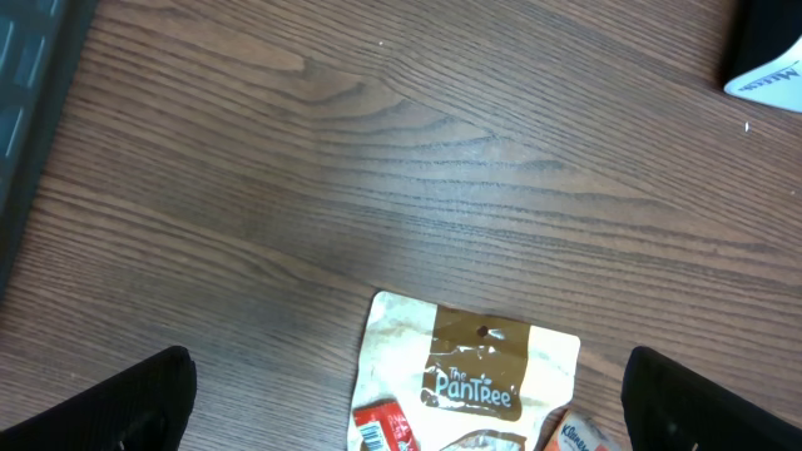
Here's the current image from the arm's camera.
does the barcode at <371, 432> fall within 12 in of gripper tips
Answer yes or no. Yes.
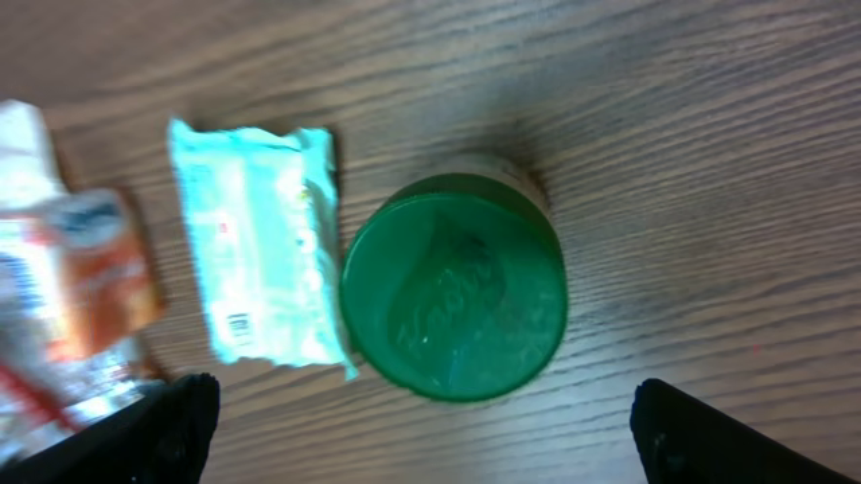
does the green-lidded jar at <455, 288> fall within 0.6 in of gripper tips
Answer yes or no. No.
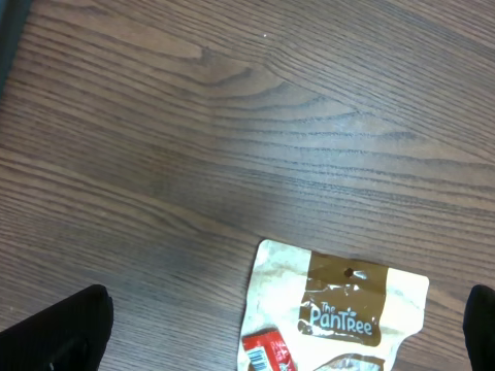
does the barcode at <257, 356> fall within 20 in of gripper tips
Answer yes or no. Yes.
